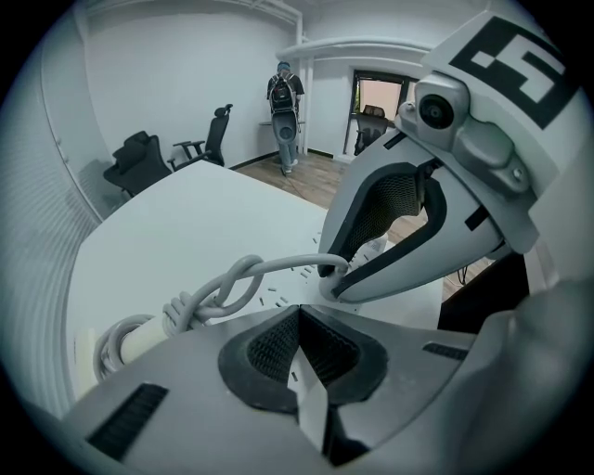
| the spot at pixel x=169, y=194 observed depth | 30.3 cm |
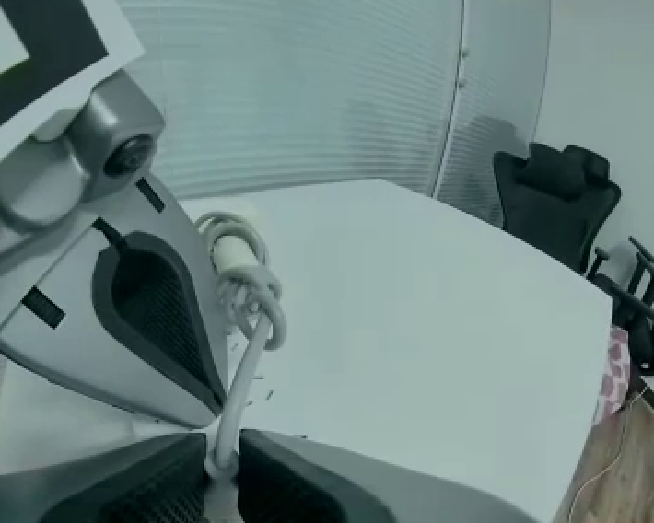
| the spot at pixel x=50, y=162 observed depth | 5.8 cm |
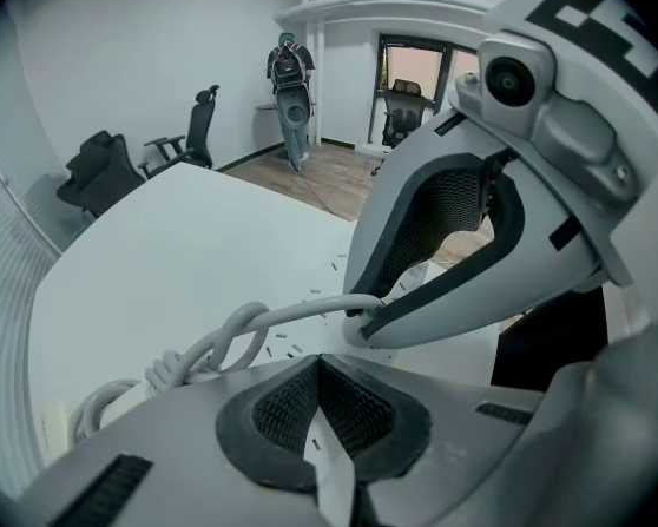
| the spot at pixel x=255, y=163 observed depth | 226.2 cm |
